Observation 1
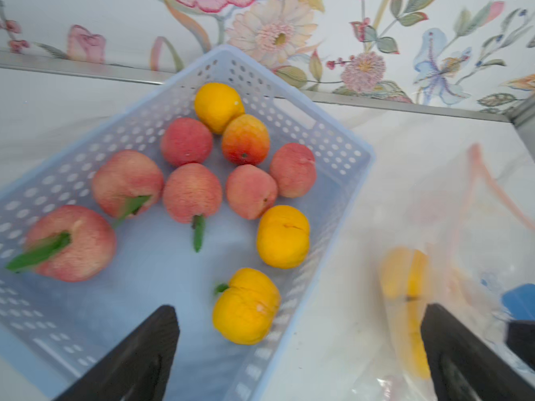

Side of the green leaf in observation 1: left.
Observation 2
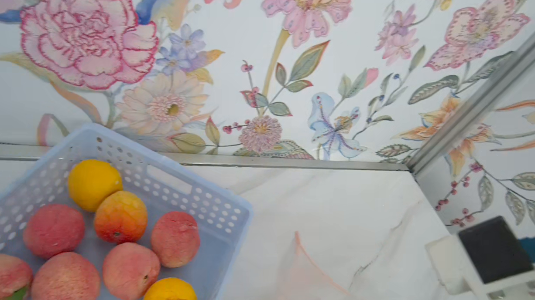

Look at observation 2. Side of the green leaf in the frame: right.
